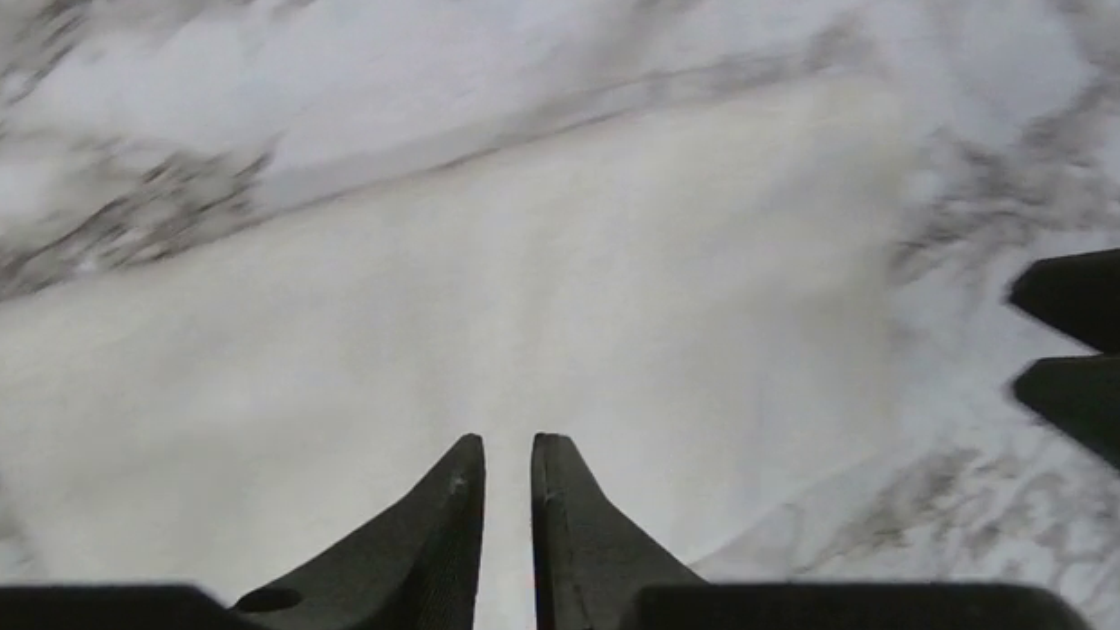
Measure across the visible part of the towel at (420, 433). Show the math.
Real size ≈ 32.3 cm
Edges: (38, 555), (883, 287)
Size in the image = sqrt((883 - 38)^2 + (555 - 287)^2) = 886 px
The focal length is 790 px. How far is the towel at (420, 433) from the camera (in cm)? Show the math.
Distance = focal length * real size / size in the image = 790 * 32.3 / 886 = 28.8 cm
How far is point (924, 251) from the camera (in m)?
0.352
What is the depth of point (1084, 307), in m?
0.213
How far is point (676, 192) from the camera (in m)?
0.283
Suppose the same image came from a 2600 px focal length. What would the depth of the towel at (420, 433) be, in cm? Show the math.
Distance = focal length * real size / size in the image = 2600 * 32.3 / 886 = 94.8 cm
